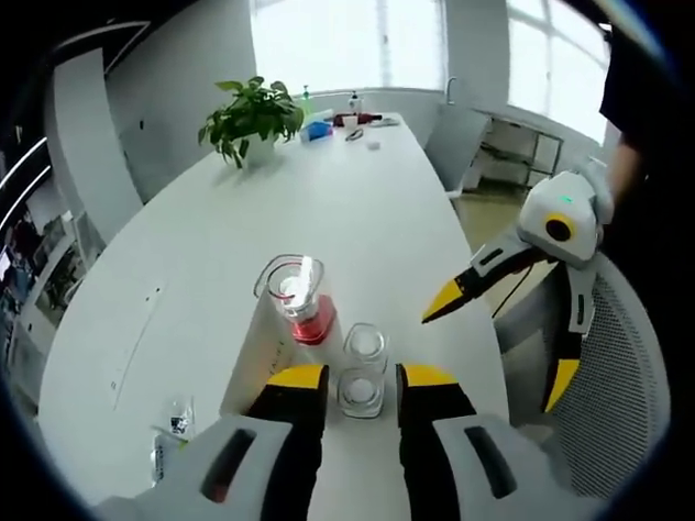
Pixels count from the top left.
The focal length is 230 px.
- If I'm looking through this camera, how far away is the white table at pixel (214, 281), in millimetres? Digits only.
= 361
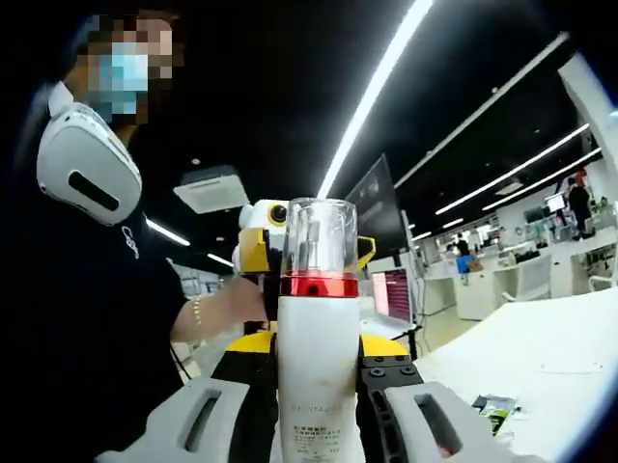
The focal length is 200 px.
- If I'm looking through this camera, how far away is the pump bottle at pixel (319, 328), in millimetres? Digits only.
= 80
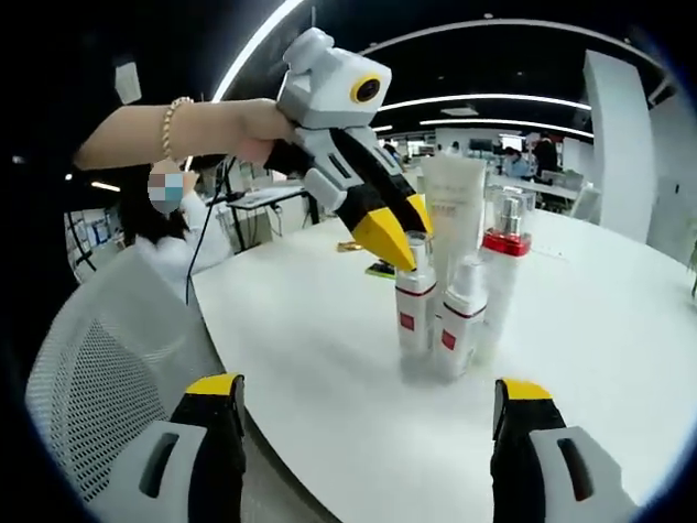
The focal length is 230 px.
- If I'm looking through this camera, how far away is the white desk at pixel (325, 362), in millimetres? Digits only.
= 228
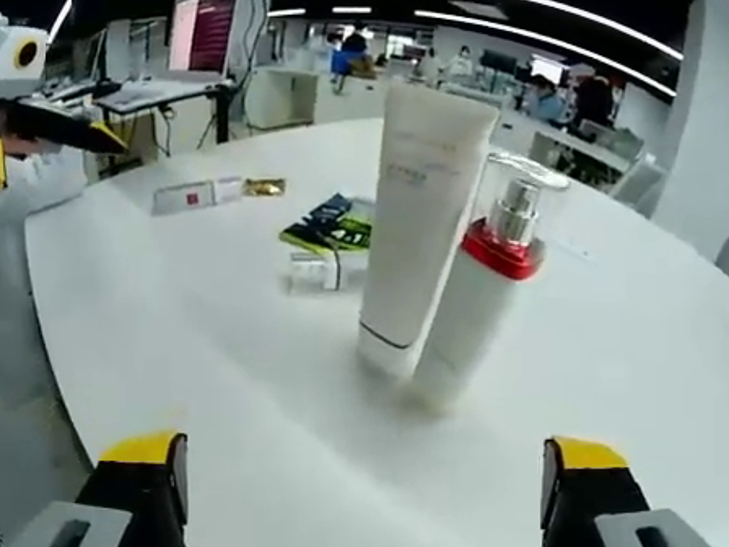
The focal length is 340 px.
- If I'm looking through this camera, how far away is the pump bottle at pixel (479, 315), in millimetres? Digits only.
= 164
